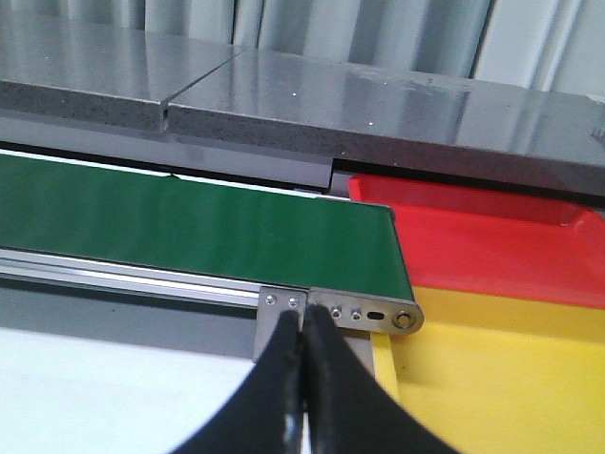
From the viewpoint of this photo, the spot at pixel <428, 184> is 619 millimeters away.
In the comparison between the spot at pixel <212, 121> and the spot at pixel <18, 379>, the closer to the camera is the spot at pixel <18, 379>.
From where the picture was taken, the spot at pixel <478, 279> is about 493 millimeters away.
